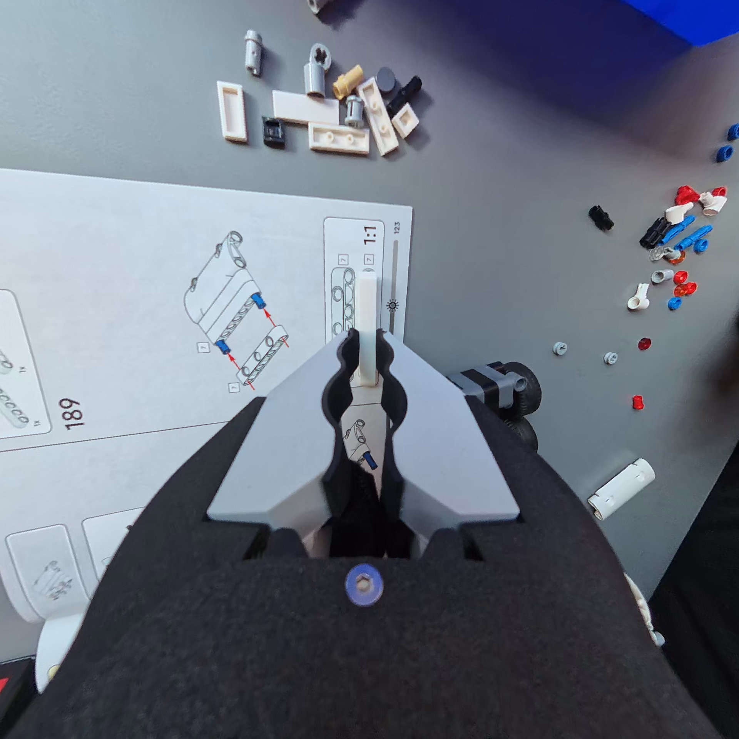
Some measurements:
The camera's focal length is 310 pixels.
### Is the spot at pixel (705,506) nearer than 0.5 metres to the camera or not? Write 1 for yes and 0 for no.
1

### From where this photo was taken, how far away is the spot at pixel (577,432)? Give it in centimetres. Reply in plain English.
Seen from the camera, the spot at pixel (577,432) lies at a depth of 22.6 centimetres.

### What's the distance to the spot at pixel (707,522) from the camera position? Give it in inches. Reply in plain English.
The spot at pixel (707,522) lies at roughly 12.7 inches from the camera.

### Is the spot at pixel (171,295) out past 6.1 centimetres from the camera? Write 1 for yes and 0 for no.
1

